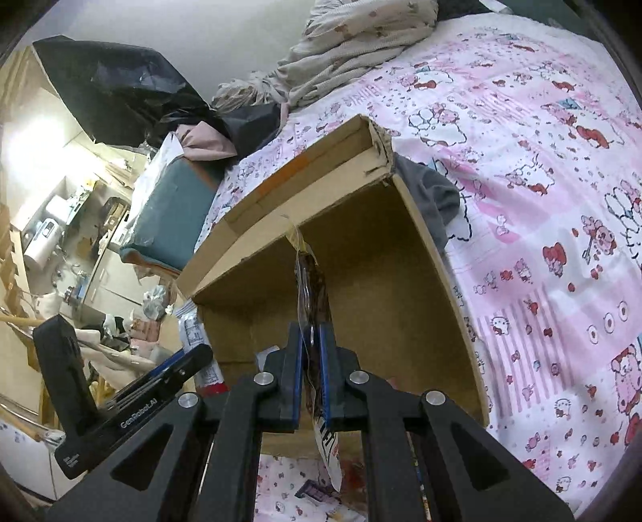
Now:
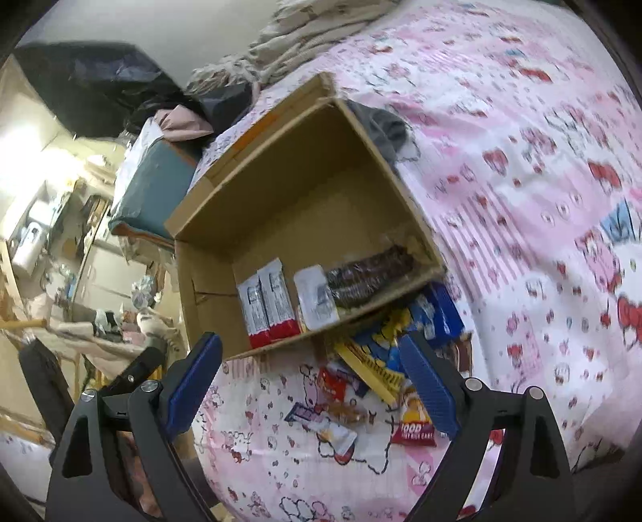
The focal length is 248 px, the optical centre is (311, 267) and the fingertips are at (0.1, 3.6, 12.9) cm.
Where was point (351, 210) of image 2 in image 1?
[392, 298]
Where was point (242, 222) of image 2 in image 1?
[265, 289]
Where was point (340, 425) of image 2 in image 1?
[350, 509]
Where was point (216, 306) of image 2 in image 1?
[230, 374]
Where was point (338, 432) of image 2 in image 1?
[348, 515]
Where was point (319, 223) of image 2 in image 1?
[355, 306]
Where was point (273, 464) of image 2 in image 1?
out of view
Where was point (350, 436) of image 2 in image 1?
[359, 519]
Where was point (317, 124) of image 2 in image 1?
[366, 201]
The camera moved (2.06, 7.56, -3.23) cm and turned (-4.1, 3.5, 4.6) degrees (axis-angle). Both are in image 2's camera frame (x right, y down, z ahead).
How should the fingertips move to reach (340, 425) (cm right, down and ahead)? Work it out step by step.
Same point in image 1: (350, 509)
Lens distortion: too large to triangulate
Estimated depth ≈ 21.8 cm
Right of the camera ≈ 3.0 cm
Down from the camera ≈ 16.4 cm
Offset = (right, down, depth) - fingertips = (3.0, 16.4, 21.8) - (0.1, 3.6, 12.9) = (2.9, 12.8, 8.9) cm
Is that point where the fingertips would close? no
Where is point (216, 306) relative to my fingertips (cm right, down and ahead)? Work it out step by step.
Same point in image 1: (230, 374)
Lens distortion: too large to triangulate
Estimated depth ≈ 32.7 cm
Right of the camera ≈ -13.2 cm
Down from the camera ≈ 5.4 cm
Offset = (right, down, depth) - fingertips = (-13.2, 5.4, 32.7) - (0.1, 3.6, 12.9) = (-13.3, 1.8, 19.8) cm
Is that point where the fingertips would close? no
